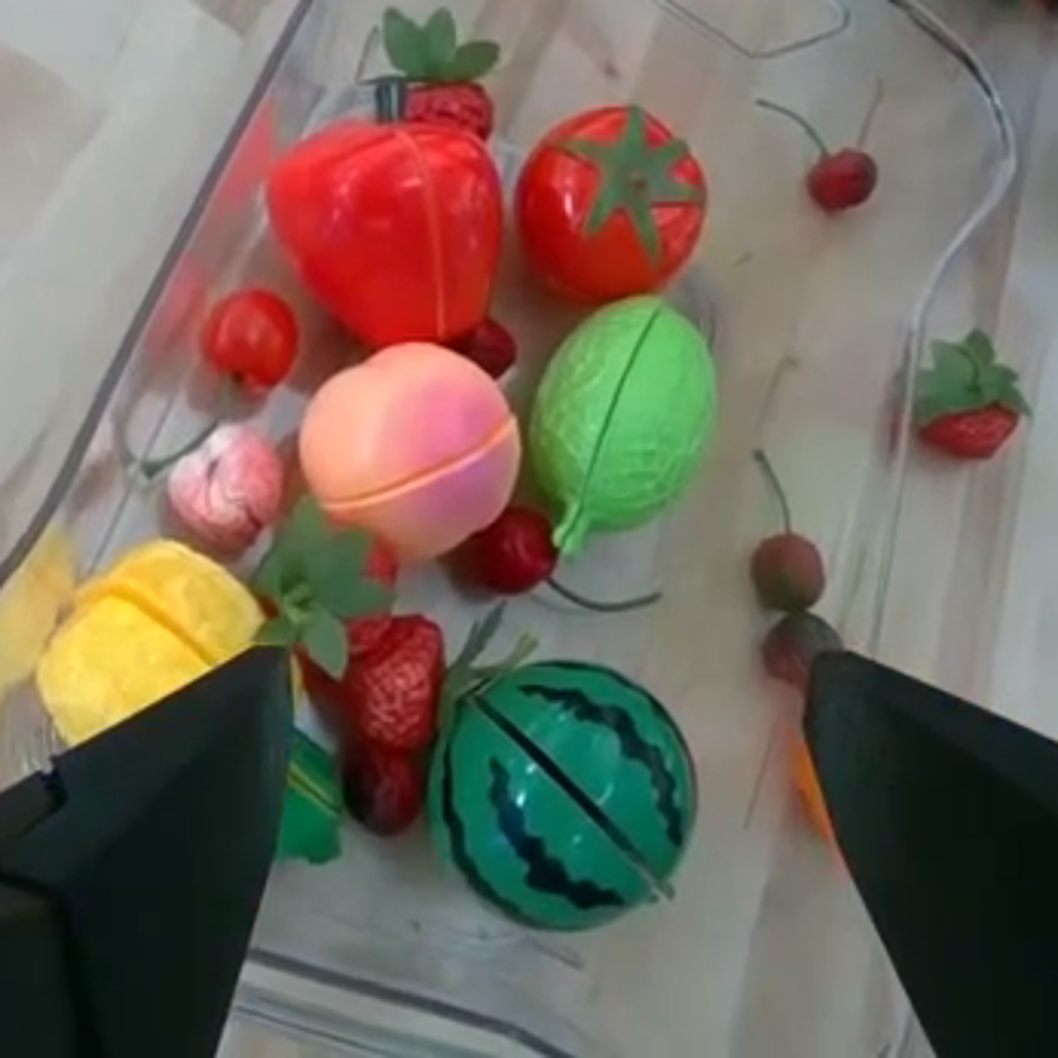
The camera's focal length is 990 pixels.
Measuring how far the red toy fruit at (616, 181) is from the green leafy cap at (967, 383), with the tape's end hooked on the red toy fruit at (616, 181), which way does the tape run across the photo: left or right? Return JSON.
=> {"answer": "right"}
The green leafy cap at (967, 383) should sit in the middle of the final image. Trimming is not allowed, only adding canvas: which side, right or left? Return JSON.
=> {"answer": "right"}
